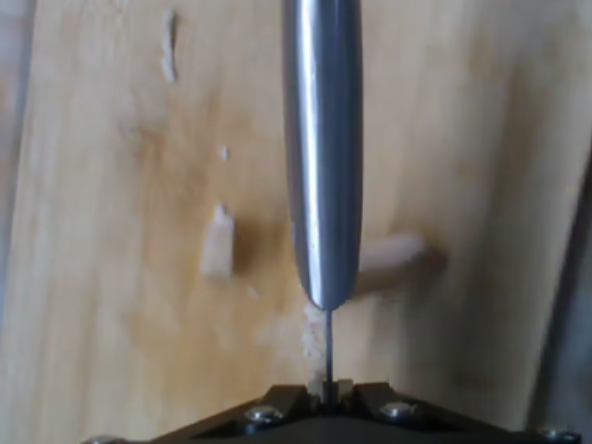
Where in the image can you see the knife handle?
[319, 110]
What's the camera depth reading for the point at [266, 243]? Use cm. Roughly is fine.
31 cm
Distance of the point at [570, 193] from the lens? Use cm. Roughly is fine.
30 cm
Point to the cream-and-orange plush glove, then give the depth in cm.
can't see any cream-and-orange plush glove
